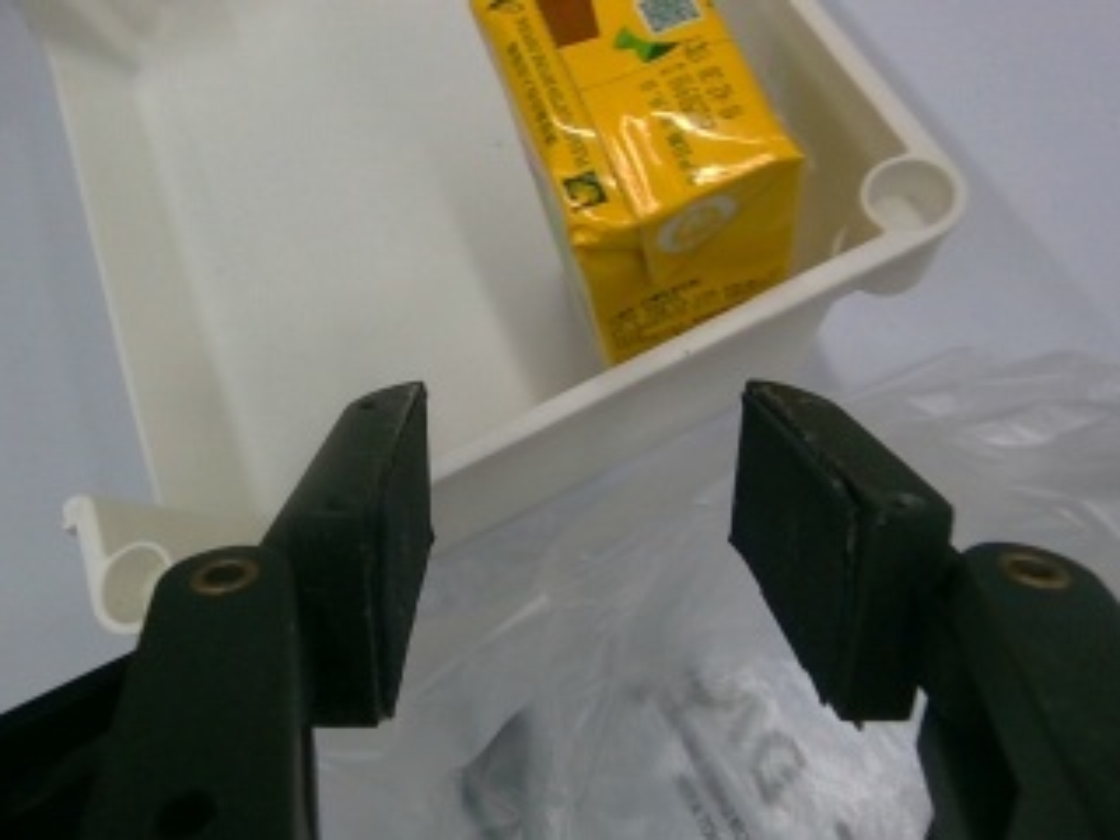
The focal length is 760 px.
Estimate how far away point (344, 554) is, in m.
0.073
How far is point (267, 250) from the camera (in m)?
0.274
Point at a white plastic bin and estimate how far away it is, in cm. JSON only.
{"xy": [327, 253], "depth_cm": 26.8}
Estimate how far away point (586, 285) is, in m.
0.139
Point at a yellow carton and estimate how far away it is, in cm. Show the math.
Position in the image: (670, 159)
Edges: (546, 181), (762, 99)
Span in the image = sqrt((762 - 546)^2 + (181 - 99)^2) = 231 px
Physical span: about 3.8 cm
Depth = focal length * physical span / span in the image = 760 * 3.8 / 231 = 12.5 cm
